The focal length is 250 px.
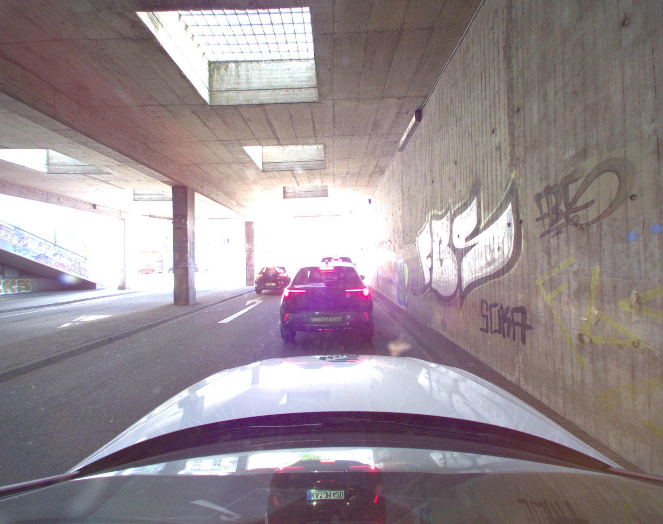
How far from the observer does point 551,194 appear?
2333 mm

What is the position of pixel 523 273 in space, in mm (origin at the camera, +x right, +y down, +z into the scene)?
(2033, 137, 2697)

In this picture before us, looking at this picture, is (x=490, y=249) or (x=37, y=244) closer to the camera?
(x=490, y=249)

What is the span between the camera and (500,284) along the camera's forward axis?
3.07 meters

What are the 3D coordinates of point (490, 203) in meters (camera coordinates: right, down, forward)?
(2.01, -0.73, 3.24)

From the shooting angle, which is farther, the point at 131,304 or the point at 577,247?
the point at 131,304

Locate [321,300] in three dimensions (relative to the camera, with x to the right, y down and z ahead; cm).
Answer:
(-26, 69, 435)

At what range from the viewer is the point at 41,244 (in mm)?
12730

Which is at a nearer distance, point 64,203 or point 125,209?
point 64,203

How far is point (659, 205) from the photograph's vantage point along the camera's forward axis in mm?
1570

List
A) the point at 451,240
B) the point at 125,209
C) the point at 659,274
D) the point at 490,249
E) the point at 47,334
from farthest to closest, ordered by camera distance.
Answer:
the point at 125,209
the point at 47,334
the point at 451,240
the point at 490,249
the point at 659,274

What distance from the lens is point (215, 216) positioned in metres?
16.8

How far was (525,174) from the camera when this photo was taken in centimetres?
264

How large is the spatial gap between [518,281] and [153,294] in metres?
16.0

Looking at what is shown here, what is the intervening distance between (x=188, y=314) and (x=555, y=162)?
336 inches

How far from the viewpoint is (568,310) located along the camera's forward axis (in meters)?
2.18

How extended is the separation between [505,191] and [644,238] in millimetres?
1452

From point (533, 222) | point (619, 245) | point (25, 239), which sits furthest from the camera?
point (25, 239)

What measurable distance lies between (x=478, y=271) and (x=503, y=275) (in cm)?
53

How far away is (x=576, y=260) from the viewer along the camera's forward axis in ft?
6.93

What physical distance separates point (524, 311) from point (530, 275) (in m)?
0.40

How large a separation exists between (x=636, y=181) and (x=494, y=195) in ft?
4.87

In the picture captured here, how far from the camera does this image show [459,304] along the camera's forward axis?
13.5ft
